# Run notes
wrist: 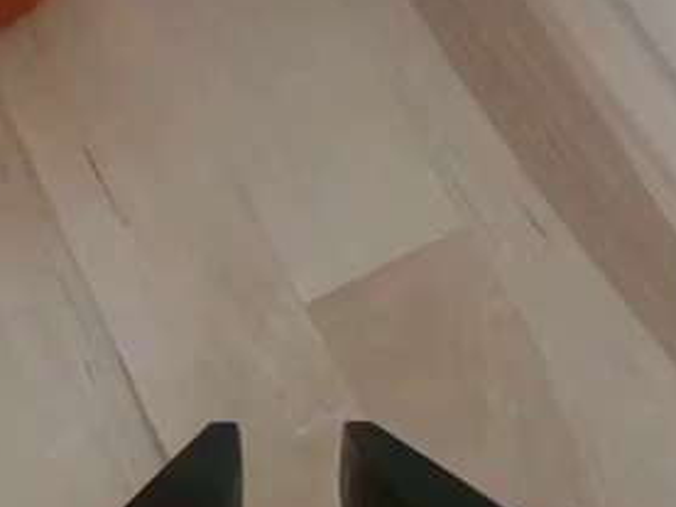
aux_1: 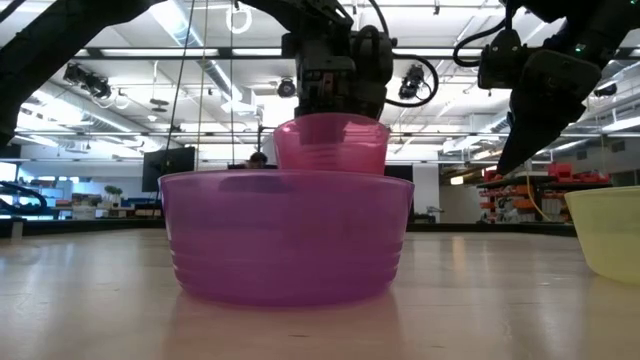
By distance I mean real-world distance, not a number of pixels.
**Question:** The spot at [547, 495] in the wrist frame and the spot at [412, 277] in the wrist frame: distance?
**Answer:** roughly 0.061 metres

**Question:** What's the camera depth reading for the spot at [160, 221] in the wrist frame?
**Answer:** 0.199 metres or so.

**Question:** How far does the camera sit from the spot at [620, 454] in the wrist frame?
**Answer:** I'd say 0.196 metres.

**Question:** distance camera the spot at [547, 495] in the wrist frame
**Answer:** 0.190 metres, roughly.

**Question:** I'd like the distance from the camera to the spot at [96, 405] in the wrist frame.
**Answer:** I'd estimate 0.183 metres.

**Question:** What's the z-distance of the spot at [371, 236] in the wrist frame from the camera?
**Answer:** Its depth is about 0.204 metres.

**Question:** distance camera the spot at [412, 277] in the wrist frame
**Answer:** The camera is 0.203 metres from the spot at [412, 277] in the wrist frame.

